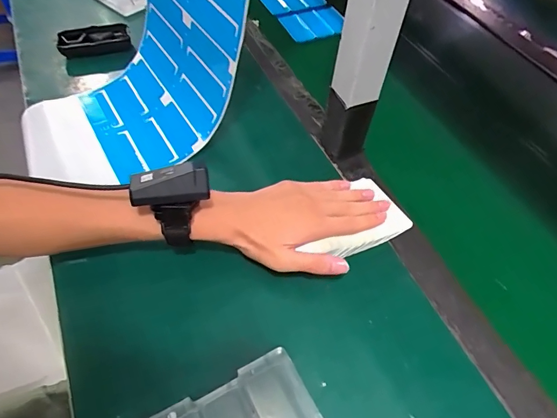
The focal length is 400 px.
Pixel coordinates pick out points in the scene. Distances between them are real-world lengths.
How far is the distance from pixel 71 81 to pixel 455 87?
3.257 feet

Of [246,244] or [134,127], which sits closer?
[246,244]

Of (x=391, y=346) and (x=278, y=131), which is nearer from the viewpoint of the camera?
(x=391, y=346)

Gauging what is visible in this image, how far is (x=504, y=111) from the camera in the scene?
44.79 inches

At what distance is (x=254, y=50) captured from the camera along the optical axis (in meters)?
0.633

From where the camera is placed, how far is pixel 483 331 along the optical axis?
0.404 meters

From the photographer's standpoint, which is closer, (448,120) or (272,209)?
(272,209)

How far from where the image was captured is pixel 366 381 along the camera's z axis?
36.6 centimetres

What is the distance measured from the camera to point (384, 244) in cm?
44.3

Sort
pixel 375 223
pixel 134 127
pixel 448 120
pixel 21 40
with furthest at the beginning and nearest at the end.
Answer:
pixel 448 120
pixel 21 40
pixel 134 127
pixel 375 223

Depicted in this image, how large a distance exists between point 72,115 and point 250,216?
14.09 inches

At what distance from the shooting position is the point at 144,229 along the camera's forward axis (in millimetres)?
378

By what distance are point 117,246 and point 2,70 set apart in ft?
4.436

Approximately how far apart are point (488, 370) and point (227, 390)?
0.243 metres

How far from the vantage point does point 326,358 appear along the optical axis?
0.375m

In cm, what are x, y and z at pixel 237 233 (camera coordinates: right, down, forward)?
(-4.0, 2.4, 39.3)

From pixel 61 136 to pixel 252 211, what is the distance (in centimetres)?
39.4

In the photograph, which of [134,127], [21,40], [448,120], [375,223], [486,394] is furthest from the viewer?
[448,120]

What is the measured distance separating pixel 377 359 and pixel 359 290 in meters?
0.067

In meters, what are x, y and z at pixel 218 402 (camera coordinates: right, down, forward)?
(-0.050, 0.162, 0.338)

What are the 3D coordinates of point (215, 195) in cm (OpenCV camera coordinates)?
(-6.2, -1.3, 39.6)

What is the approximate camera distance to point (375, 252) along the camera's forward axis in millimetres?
440

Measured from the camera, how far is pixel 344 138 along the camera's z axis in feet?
1.574
